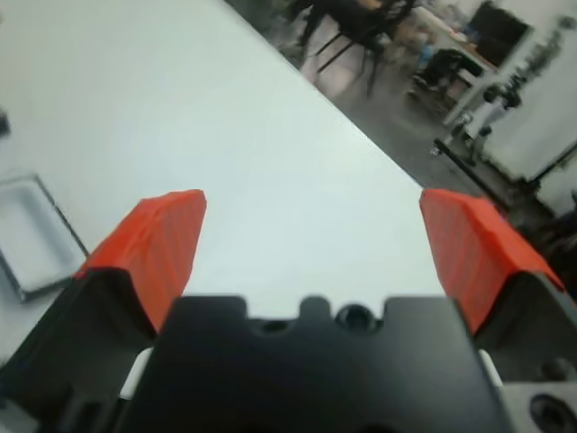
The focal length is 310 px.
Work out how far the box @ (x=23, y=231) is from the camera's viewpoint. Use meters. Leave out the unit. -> 0.246
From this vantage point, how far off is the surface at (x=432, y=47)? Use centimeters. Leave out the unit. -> 357.8
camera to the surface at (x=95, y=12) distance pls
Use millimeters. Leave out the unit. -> 519
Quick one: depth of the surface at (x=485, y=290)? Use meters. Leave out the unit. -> 0.076
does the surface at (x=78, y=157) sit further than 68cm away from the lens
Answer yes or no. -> no
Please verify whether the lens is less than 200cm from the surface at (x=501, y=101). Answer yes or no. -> no
